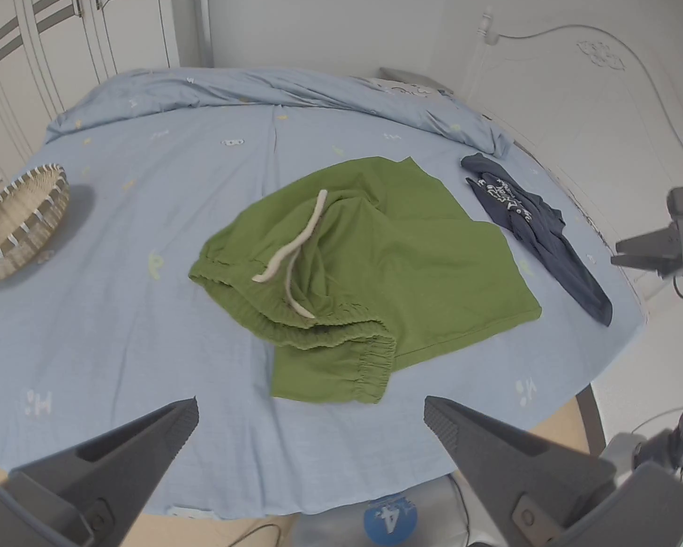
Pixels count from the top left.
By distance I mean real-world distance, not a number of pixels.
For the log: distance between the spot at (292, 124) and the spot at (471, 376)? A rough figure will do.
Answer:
It comes to 65 centimetres.
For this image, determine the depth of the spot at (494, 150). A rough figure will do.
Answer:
Close to 69 centimetres.
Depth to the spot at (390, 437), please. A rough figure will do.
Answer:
I'd say 21 centimetres.
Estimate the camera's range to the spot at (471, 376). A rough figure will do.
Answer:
About 26 centimetres from the camera.
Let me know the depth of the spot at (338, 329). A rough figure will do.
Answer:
I'd estimate 21 centimetres.
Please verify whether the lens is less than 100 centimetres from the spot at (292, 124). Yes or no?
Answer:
Yes.
